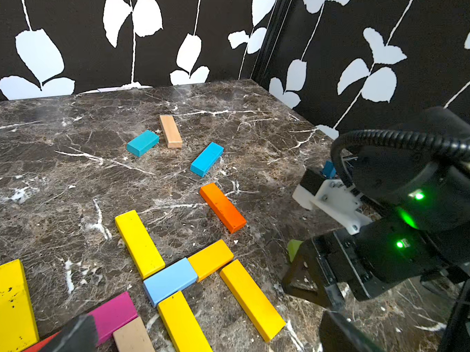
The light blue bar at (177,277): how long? 6.0 cm
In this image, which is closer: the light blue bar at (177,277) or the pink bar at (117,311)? The pink bar
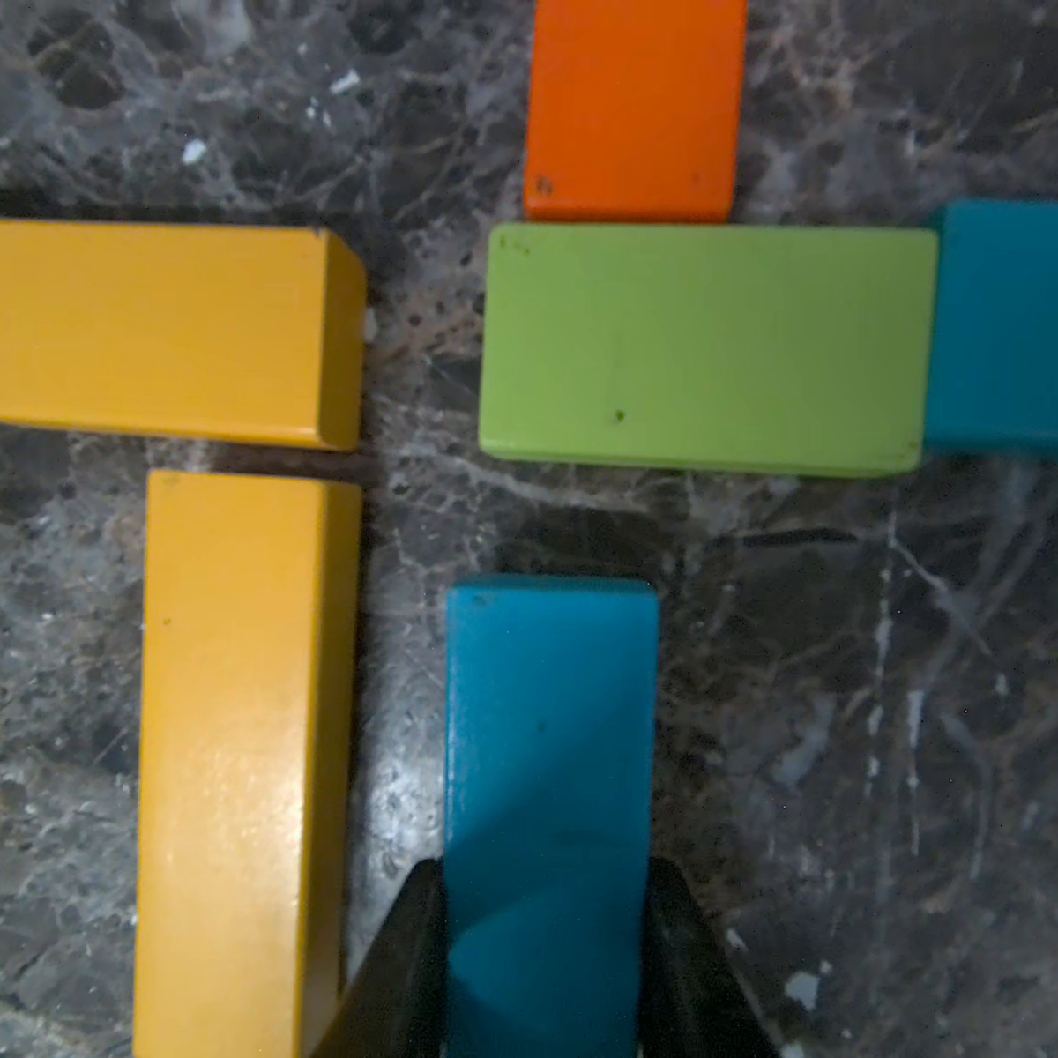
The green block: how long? 6.0 cm
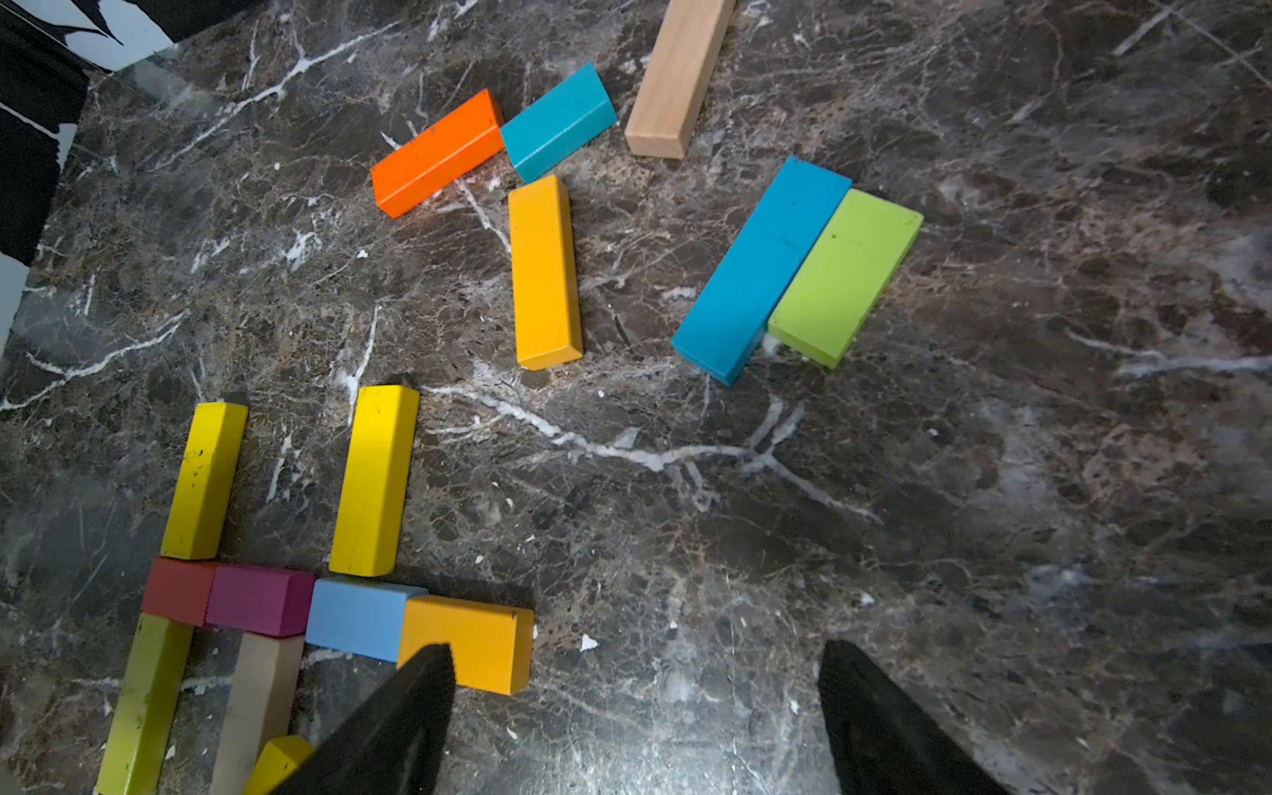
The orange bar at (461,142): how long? 9.2 cm
